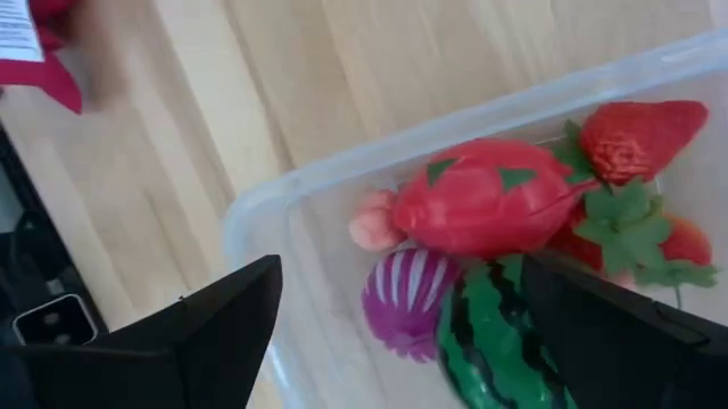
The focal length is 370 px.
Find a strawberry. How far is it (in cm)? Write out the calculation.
Pixel: (631, 135)
Opposite edges: (643, 102), (644, 178)
Size in the image = sqrt((644 - 643)^2 + (178 - 102)^2) = 76 px
Physical size: about 2.7 cm
Depth = focal length * physical size / size in the image = 370 * 2.7 / 76 = 13.1 cm
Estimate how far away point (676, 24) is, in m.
0.138
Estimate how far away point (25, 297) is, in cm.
27.8
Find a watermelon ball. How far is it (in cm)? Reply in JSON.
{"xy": [499, 324], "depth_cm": 11.4}
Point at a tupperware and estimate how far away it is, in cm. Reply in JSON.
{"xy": [340, 165], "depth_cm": 20.0}
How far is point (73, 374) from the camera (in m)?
0.040
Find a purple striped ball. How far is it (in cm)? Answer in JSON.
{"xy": [406, 298], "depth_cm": 15.4}
